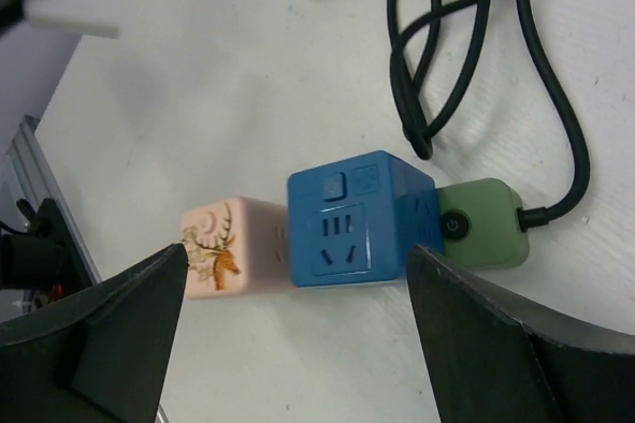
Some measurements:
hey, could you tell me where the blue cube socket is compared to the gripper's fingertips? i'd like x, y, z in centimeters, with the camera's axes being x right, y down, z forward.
[3.0, -1.6, 4.4]
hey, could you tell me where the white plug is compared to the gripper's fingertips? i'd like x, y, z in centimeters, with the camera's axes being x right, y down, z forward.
[-13.8, -14.5, 11.5]
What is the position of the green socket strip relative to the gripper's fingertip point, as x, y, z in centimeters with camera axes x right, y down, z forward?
[9.6, -1.4, 7.3]
